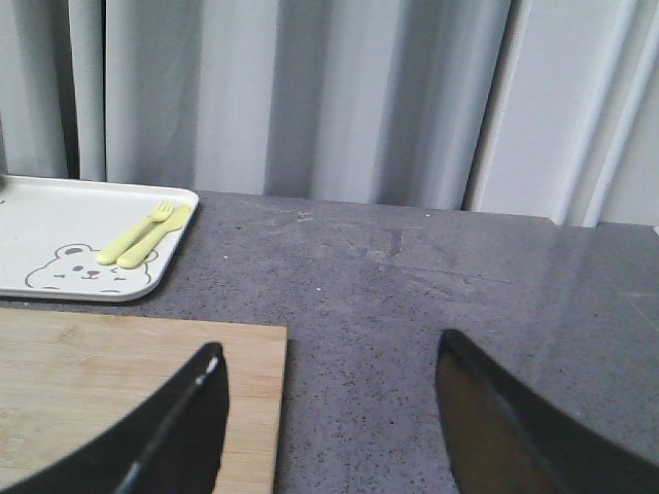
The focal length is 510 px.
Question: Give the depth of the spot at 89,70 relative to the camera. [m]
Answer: The depth is 0.672 m.

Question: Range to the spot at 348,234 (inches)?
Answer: 25.9 in.

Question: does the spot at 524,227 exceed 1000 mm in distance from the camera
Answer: no

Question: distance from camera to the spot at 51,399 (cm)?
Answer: Close to 34.6 cm.

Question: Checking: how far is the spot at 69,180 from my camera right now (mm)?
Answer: Close to 683 mm.

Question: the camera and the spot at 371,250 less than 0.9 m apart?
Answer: yes

